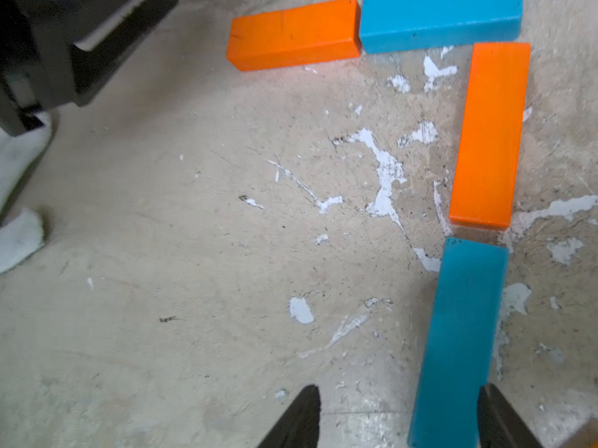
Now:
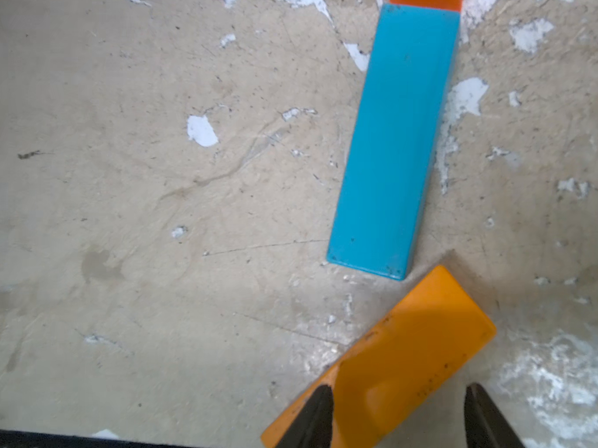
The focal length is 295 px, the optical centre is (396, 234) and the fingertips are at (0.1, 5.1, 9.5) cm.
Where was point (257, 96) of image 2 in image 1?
[344, 286]
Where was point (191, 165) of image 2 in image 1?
[292, 338]
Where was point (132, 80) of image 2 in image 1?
[247, 265]
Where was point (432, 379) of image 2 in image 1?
out of view
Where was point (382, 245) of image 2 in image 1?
[455, 437]
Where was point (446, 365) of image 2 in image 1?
out of view
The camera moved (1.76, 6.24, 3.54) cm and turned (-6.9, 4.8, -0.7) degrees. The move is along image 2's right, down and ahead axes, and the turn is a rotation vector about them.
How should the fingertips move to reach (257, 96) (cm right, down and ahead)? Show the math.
Match in image 1: (344, 286)
Lens distortion: small, but non-square pixels can throw off triangulation
Estimated depth ≈ 12.8 cm
Right of the camera ≈ -6.1 cm
Down from the camera ≈ -5.6 cm
Offset = (right, down, depth) - fingertips = (-6.1, -5.6, 12.8) - (0.1, 5.1, 9.5) = (-6.2, -10.7, 3.3) cm
Between the fingers? no
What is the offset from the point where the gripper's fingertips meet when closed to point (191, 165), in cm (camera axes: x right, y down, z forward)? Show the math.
Match in image 1: (292, 338)
Lens distortion: small, but non-square pixels can throw off triangulation
Estimated depth ≈ 13.1 cm
Right of the camera ≈ -9.1 cm
Down from the camera ≈ -2.9 cm
Offset = (right, down, depth) - fingertips = (-9.1, -2.9, 13.1) - (0.1, 5.1, 9.5) = (-9.2, -8.0, 3.6) cm
Between the fingers? no
